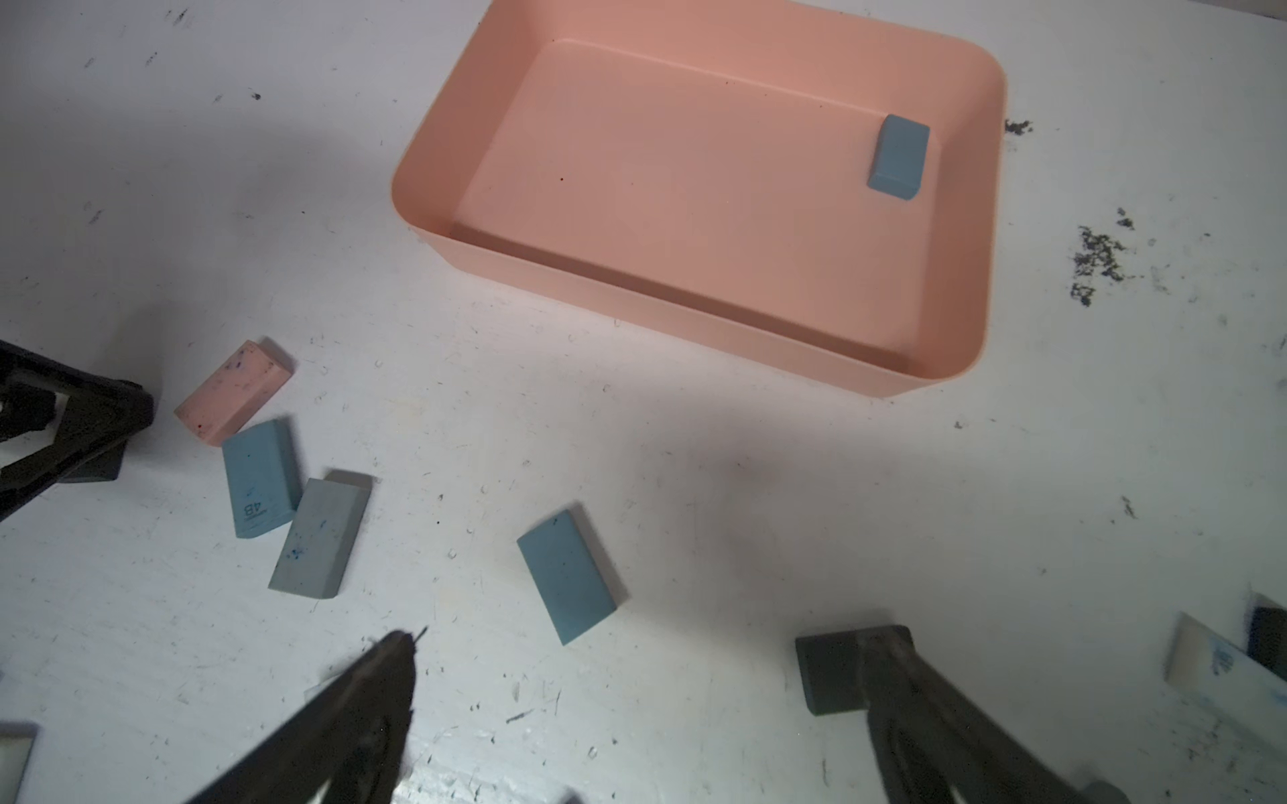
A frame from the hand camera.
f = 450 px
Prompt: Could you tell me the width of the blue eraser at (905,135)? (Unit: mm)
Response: 27

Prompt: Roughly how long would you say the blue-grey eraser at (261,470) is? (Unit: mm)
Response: 46

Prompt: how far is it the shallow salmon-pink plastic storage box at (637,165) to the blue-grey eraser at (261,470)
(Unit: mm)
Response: 236

